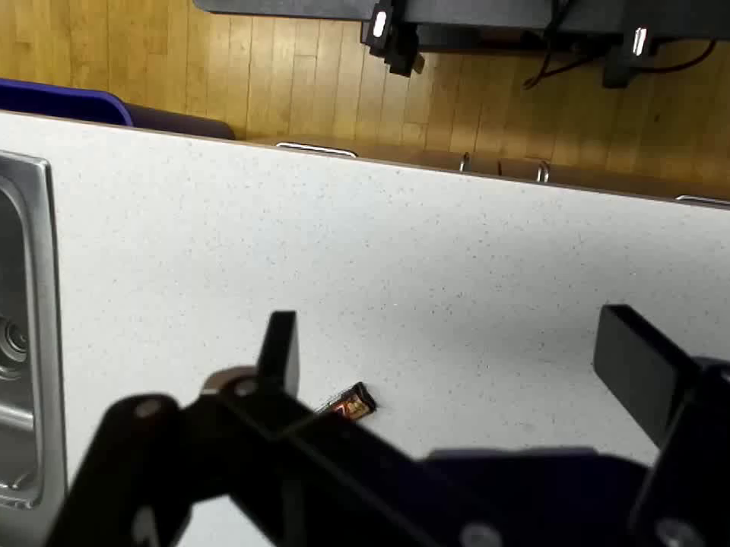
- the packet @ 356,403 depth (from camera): 0.560 metres
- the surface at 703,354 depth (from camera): 0.497 metres
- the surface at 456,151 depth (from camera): 1.386 metres
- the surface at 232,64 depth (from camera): 1.451 metres
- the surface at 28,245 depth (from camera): 0.620 metres
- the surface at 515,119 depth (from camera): 1.338 metres
